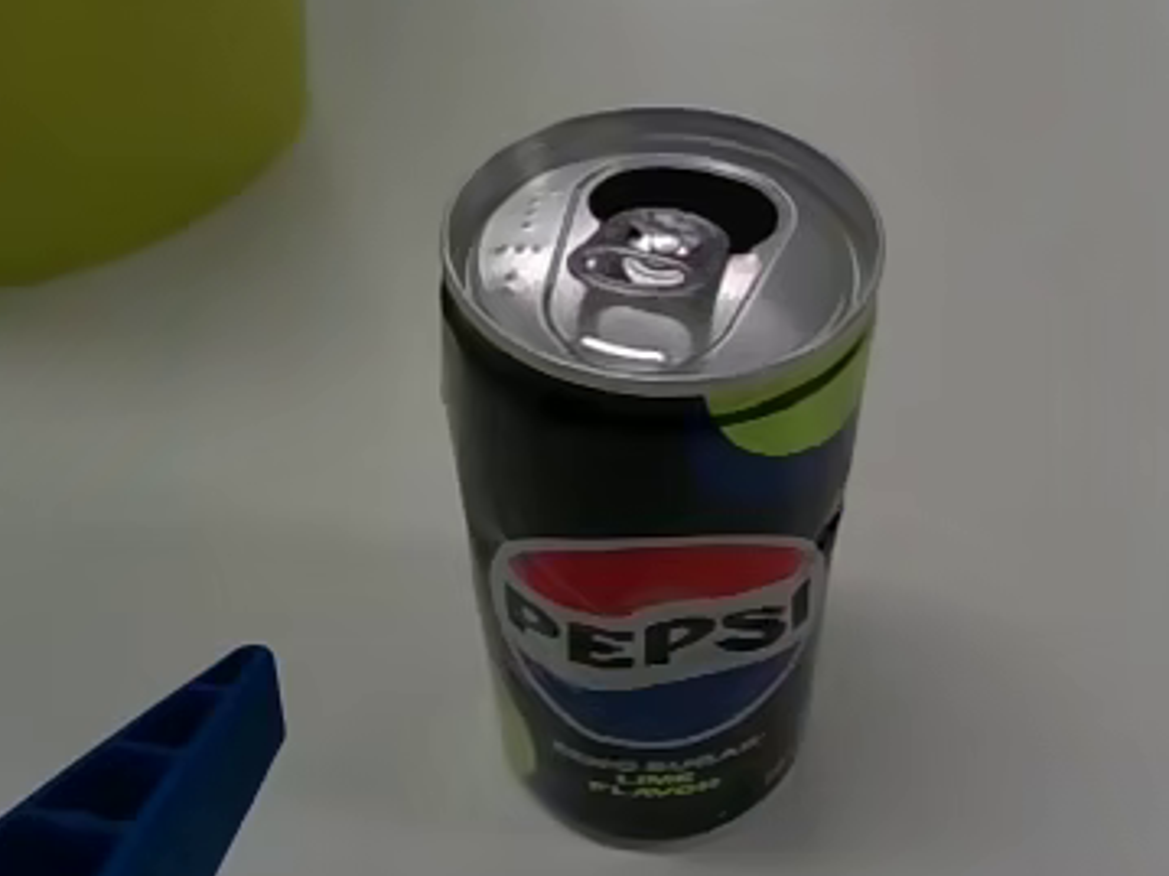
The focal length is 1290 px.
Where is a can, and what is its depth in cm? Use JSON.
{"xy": [649, 389], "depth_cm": 13.1}
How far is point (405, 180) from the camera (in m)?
0.325
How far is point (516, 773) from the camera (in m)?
0.205
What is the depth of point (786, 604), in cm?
16.3
